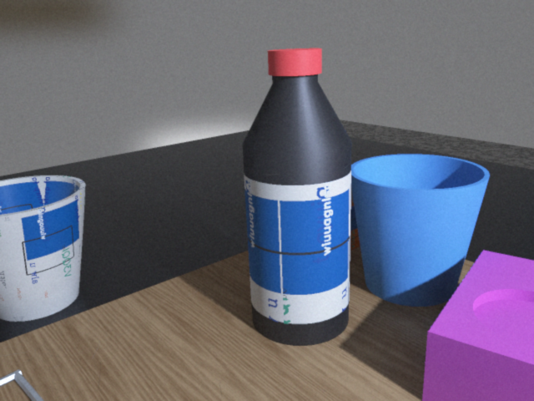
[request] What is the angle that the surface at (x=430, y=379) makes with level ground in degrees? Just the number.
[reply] 90
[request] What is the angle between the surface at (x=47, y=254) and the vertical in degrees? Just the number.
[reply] 12
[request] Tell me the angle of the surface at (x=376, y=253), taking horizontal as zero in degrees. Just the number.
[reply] 81
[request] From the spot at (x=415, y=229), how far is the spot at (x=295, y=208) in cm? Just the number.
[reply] 8.7
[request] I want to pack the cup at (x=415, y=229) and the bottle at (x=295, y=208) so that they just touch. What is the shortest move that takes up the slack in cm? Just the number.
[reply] 1.5
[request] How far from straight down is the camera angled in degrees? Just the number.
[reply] 71
